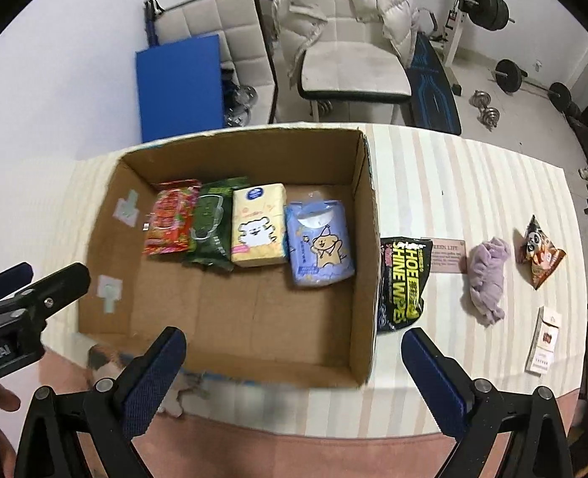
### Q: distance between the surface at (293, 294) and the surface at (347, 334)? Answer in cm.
8.0

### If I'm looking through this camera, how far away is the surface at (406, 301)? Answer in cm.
27.0

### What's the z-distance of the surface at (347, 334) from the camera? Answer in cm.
28.4

